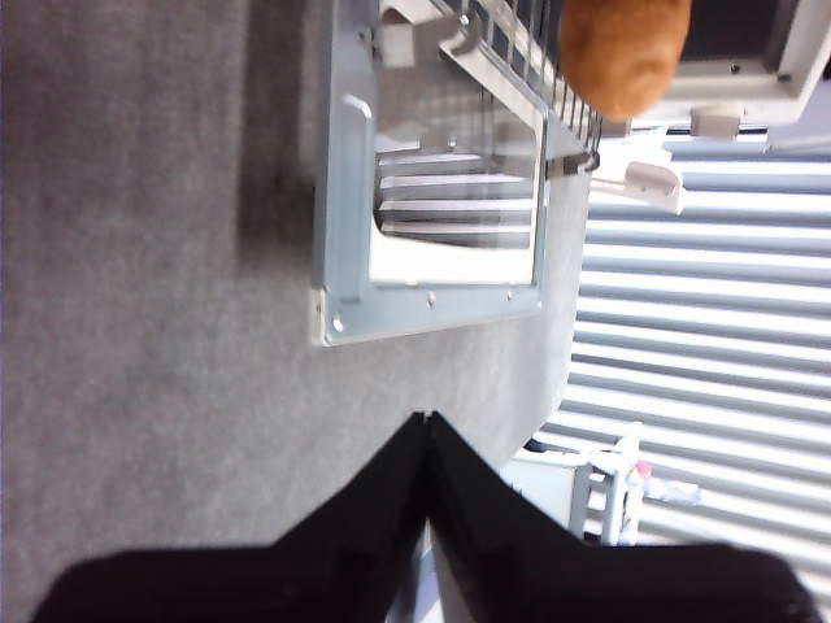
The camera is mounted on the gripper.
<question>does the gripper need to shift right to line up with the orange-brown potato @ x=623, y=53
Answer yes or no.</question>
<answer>yes</answer>
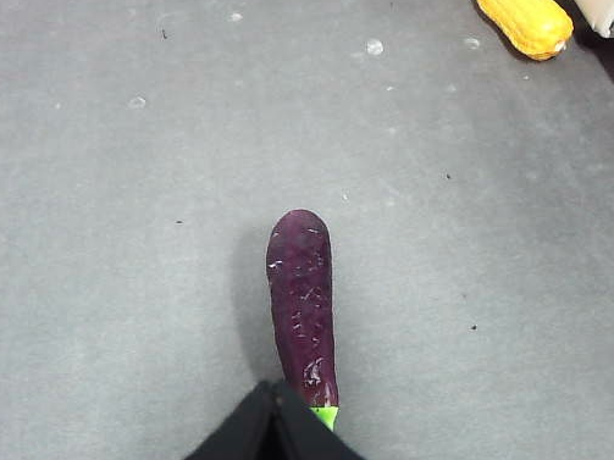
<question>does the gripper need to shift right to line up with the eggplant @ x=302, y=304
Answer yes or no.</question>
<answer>yes</answer>
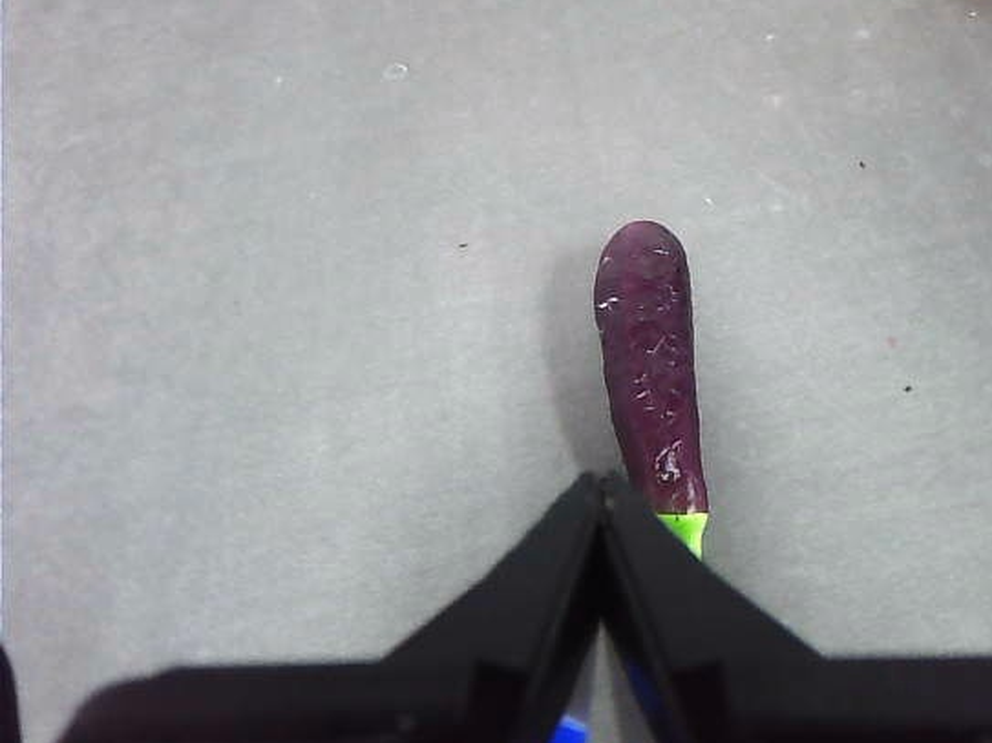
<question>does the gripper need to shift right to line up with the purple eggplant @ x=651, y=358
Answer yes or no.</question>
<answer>yes</answer>
